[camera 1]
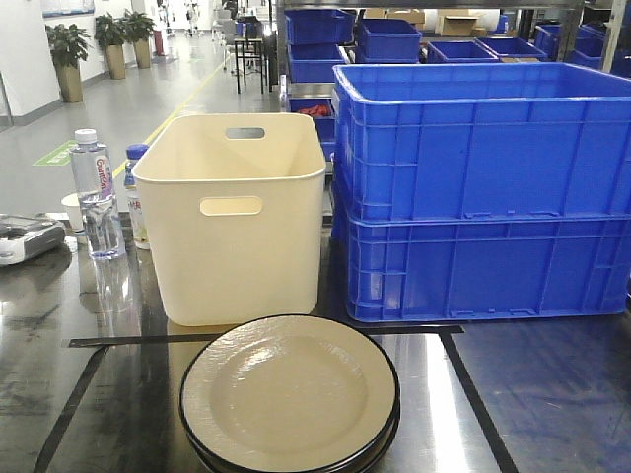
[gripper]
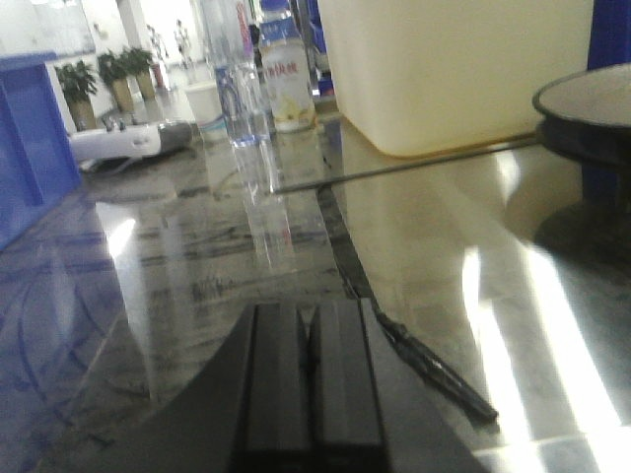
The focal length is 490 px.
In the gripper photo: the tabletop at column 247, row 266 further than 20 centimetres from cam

Yes

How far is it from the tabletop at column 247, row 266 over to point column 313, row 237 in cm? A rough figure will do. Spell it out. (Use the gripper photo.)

Six centimetres

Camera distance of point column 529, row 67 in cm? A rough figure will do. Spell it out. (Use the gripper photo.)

Forty-eight centimetres

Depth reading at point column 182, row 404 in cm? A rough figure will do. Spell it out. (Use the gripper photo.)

Eight centimetres

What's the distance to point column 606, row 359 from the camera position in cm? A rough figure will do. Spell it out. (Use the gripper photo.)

Twenty-one centimetres

